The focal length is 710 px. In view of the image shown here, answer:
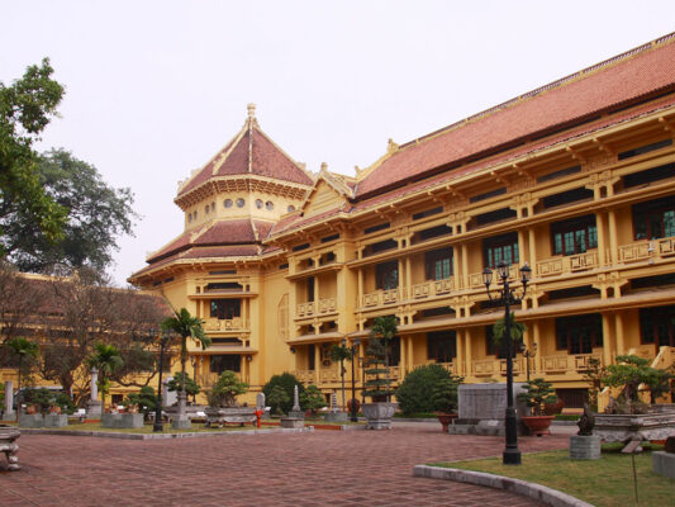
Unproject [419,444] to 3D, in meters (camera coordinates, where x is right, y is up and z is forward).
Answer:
(2.12, -4.94, 18.51)

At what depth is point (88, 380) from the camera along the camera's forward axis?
40350 mm

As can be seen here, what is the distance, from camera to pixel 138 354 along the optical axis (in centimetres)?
3947

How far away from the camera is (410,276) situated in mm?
35382

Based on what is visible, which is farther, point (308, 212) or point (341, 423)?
point (308, 212)

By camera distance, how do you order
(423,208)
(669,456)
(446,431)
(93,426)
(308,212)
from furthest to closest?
1. (308,212)
2. (423,208)
3. (93,426)
4. (446,431)
5. (669,456)

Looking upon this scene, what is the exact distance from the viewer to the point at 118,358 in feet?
105

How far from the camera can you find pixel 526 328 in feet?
96.0

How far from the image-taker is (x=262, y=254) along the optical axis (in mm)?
45520

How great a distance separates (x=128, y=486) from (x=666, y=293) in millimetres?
20393

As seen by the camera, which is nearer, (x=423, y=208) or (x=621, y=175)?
(x=621, y=175)

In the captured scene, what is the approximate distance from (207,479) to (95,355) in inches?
938

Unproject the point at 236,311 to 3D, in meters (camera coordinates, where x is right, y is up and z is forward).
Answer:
(-6.72, -3.82, 46.60)

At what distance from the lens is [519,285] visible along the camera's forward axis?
97.5 feet

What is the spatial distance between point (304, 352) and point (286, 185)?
13.8 m

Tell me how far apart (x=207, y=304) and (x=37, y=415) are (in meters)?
17.6

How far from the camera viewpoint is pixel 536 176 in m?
30.0

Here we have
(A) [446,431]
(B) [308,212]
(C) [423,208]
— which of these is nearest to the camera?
(A) [446,431]

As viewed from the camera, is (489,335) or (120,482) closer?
(120,482)

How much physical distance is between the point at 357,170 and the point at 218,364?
15.7 metres

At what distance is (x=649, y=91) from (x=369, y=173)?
17.5 m

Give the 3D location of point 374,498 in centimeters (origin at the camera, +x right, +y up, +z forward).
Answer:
(48, -320, 929)

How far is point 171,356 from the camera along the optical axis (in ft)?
147
